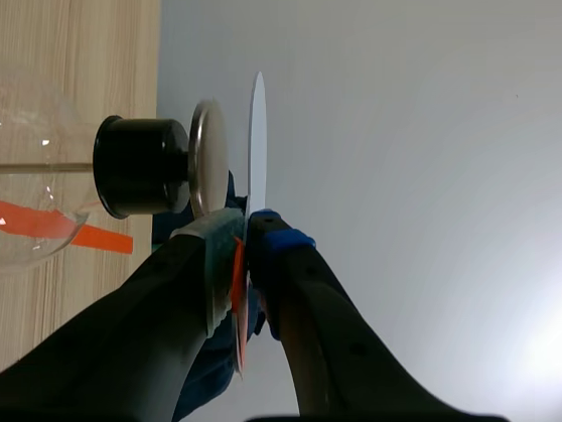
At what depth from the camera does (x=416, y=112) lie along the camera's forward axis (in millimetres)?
1020

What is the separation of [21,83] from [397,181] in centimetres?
97.7

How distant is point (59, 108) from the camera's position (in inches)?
12.30

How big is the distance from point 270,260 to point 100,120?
34.2cm

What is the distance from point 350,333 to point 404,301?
1.340 m

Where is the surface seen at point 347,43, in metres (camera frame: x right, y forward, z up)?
(0.163, 0.955, 0.406)

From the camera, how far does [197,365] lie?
573mm

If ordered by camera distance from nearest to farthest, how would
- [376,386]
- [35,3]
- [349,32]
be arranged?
[376,386] → [35,3] → [349,32]

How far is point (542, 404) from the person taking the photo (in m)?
1.618

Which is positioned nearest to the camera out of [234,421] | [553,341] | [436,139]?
[436,139]

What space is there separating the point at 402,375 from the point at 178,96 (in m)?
1.046

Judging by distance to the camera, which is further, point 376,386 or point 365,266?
point 365,266

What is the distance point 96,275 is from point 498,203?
3.640ft

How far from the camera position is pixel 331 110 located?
1.024 meters

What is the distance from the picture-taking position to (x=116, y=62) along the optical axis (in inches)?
16.53

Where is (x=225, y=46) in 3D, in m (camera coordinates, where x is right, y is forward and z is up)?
(-0.136, 0.965, 0.402)

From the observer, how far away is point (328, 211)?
1.149 m

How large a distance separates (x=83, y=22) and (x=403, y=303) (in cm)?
123.4

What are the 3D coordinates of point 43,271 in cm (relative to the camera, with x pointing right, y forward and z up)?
(-17.3, 28.5, -4.4)

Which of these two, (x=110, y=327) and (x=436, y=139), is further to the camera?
(x=436, y=139)

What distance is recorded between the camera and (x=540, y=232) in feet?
3.802

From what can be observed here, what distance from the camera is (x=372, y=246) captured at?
1.204 metres

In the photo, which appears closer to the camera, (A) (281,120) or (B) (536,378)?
(A) (281,120)
